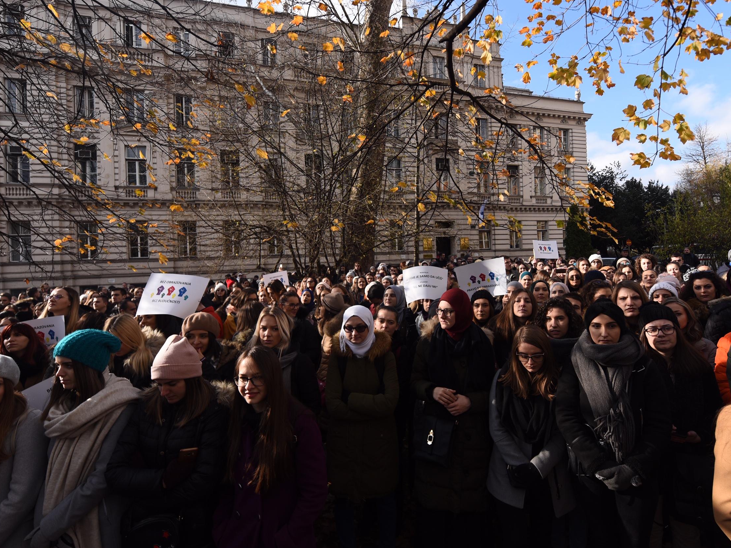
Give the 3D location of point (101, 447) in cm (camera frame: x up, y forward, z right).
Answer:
(-99, 317, -151)

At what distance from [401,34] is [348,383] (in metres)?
5.00

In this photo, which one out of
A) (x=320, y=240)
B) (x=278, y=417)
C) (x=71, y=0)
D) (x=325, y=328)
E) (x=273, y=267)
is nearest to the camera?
(x=278, y=417)

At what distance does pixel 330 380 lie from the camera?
4.11 m

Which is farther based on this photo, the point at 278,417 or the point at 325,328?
the point at 325,328

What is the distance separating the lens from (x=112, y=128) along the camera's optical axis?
5.67 meters

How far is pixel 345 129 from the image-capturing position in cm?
1090

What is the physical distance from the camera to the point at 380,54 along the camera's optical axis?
21.8ft

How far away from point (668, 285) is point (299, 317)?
13.7 ft

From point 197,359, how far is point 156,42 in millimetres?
2656

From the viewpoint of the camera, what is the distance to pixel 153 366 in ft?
10.3

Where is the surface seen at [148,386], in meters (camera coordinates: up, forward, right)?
(-0.85, 4.17, -1.64)

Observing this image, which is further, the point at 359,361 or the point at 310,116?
the point at 310,116

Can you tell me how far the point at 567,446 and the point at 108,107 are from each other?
4.52 m

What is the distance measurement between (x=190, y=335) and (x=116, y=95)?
219cm

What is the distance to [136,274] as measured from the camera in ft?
95.5

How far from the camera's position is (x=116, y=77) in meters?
5.56

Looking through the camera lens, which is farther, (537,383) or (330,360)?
(330,360)

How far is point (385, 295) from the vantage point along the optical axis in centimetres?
741

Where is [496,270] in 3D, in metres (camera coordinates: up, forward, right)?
(0.05, 7.22, 1.82)

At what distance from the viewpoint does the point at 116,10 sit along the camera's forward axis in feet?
14.0

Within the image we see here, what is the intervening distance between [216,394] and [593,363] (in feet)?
7.79

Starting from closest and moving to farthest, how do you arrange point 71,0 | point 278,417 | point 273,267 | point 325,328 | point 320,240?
point 278,417 < point 71,0 < point 325,328 < point 320,240 < point 273,267
